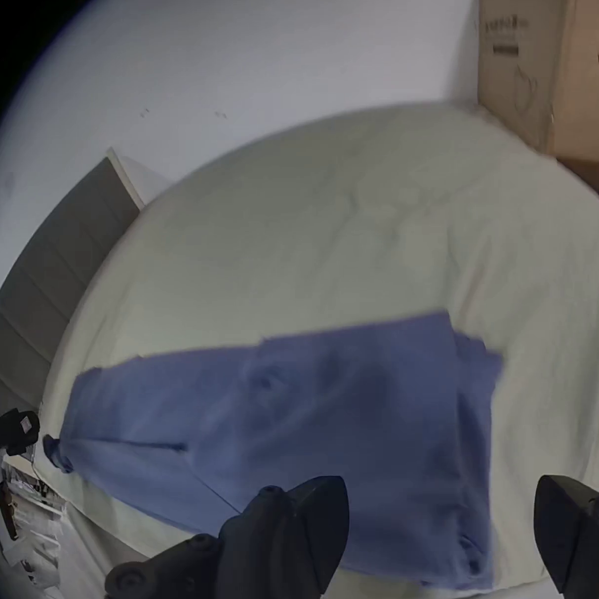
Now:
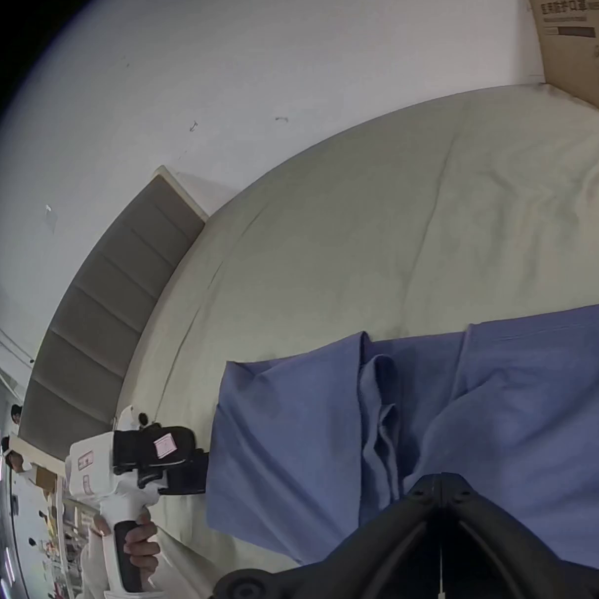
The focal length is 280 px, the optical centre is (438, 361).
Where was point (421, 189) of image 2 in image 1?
[291, 206]
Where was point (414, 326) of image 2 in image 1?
[237, 333]
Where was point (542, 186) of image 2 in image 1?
[387, 206]
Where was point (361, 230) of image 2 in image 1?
[234, 243]
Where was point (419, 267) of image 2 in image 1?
[256, 282]
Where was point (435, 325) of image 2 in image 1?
[250, 333]
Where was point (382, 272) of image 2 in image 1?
[233, 284]
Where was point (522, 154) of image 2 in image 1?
[391, 173]
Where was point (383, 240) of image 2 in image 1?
[244, 255]
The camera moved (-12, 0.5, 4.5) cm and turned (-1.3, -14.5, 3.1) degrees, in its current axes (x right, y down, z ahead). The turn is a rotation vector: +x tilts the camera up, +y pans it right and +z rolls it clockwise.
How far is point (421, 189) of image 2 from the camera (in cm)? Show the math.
In image 1: (291, 206)
Lens distortion: too large to triangulate
Depth ≈ 34.3 cm
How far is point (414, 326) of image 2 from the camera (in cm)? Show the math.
In image 1: (237, 333)
Lens distortion: too large to triangulate
Depth ≈ 23.7 cm
